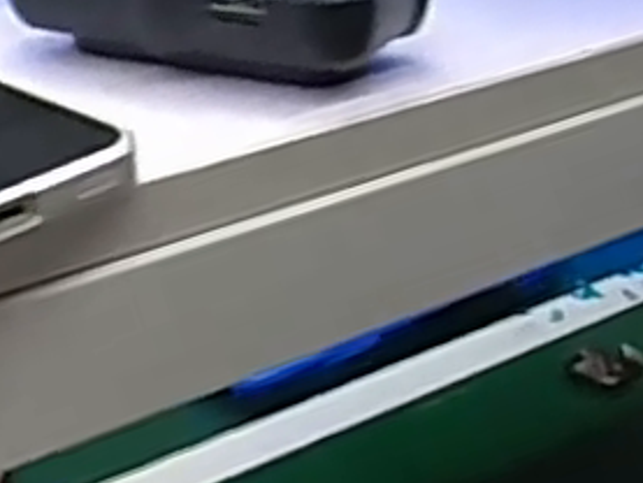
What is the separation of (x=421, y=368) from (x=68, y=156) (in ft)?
2.768

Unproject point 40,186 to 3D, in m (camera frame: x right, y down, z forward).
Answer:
(-0.056, -0.011, 0.281)

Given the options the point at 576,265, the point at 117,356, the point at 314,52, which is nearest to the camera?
the point at 314,52

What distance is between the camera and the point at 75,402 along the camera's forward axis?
1364 mm

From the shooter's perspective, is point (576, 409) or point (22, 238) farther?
point (576, 409)

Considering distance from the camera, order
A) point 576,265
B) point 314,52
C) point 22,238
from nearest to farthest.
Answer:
point 22,238 < point 314,52 < point 576,265

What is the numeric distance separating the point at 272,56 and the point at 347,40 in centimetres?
1.9

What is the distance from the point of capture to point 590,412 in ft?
3.748

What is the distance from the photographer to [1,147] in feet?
0.973

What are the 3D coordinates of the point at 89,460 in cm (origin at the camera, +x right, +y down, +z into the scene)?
(-14.7, 13.9, 89.9)

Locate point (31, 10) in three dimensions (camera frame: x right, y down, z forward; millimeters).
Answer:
(-76, -60, 369)

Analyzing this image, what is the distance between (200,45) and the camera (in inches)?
13.67

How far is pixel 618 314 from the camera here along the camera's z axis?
109.9 cm

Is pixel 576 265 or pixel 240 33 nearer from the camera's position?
pixel 240 33

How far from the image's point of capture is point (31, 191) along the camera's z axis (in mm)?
279

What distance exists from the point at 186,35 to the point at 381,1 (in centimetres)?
4.8

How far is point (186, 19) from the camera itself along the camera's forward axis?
1.132 feet

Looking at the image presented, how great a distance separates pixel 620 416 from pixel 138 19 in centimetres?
84.9

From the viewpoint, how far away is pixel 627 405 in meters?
1.127

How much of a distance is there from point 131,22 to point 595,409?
0.846 m

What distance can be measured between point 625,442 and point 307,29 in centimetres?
85.7

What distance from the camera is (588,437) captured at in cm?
113.1

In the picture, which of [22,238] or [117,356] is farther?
[117,356]
